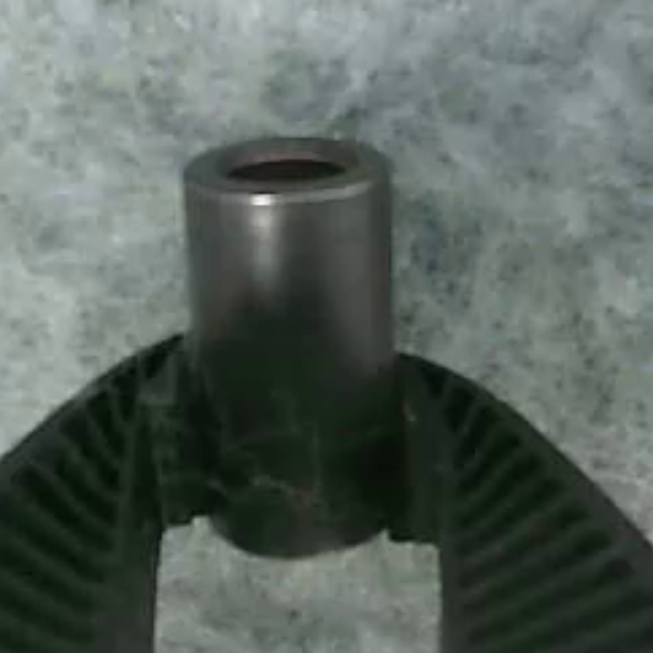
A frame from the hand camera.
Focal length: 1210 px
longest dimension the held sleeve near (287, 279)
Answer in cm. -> 3.8
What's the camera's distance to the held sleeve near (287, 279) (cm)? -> 10.4
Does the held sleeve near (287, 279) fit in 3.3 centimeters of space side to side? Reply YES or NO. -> YES
